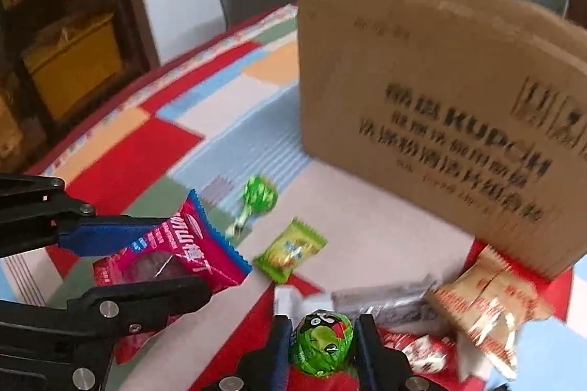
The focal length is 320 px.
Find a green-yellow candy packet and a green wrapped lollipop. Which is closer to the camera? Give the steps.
Green-yellow candy packet: pixel (289, 249), depth ~ 19.8 cm
Green wrapped lollipop: pixel (322, 343), depth ~ 10.5 cm
Compare the depths: 10.5 < 19.8
Answer: green wrapped lollipop
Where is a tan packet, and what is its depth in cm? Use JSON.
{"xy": [489, 301], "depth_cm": 15.2}
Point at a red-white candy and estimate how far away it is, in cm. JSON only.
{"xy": [422, 351], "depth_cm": 15.8}
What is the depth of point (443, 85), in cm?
14.4
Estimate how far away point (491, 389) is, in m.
0.160
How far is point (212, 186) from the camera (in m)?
0.247
